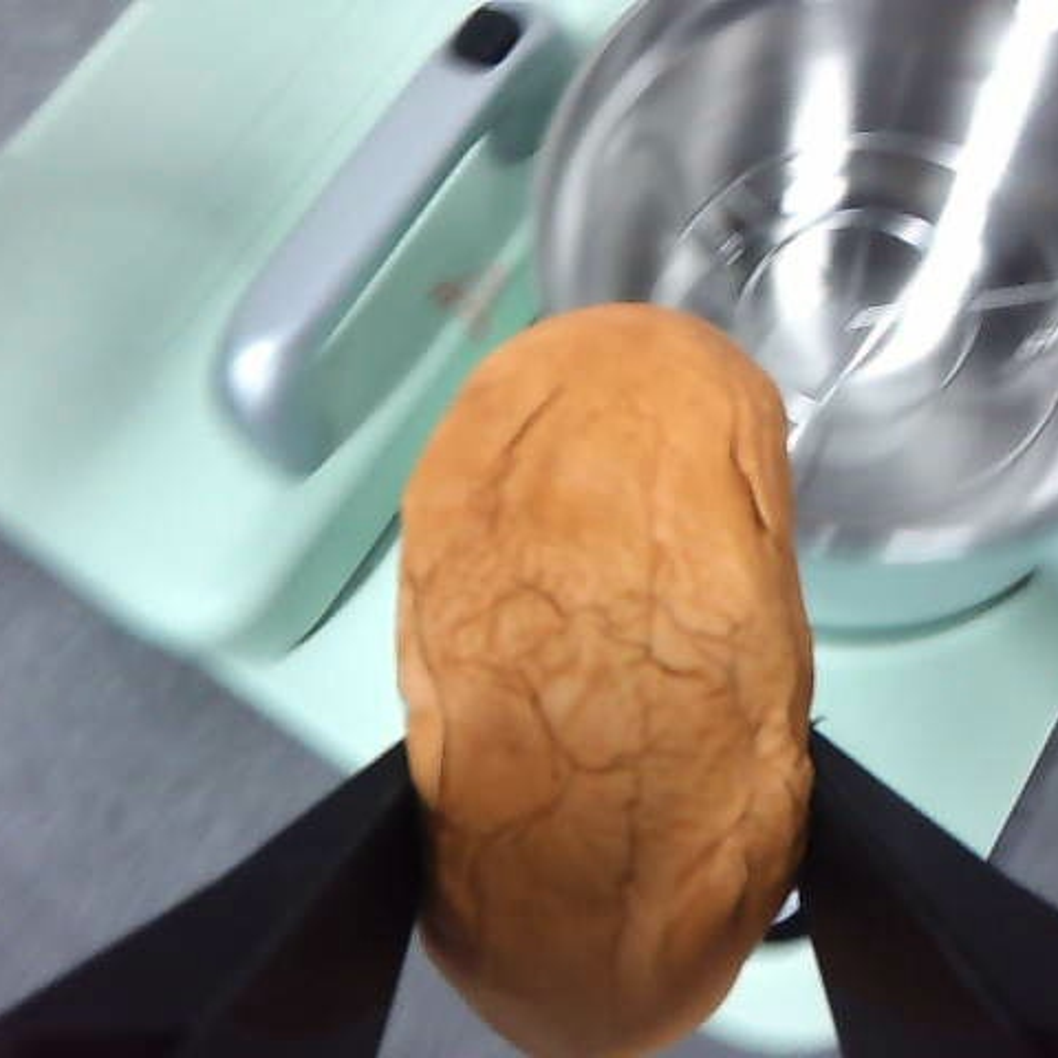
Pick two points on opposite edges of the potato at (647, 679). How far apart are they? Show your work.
Actual span ≈ 4.4 cm
Edges: (402, 679), (810, 679)
Span in pixels = 810 − 402 = 408 px
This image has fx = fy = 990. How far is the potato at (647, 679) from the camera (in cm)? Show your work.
Distance from the camera = focal length × actual span / span in pixels = 990 × 4.4 / 408 = 10.7 cm
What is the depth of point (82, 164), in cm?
30.9
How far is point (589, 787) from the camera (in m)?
0.101
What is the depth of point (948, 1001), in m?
0.075
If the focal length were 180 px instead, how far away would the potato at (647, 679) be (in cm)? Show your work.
Distance from the camera = focal length × actual span / span in pixels = 180 × 4.4 / 408 = 1.9 cm
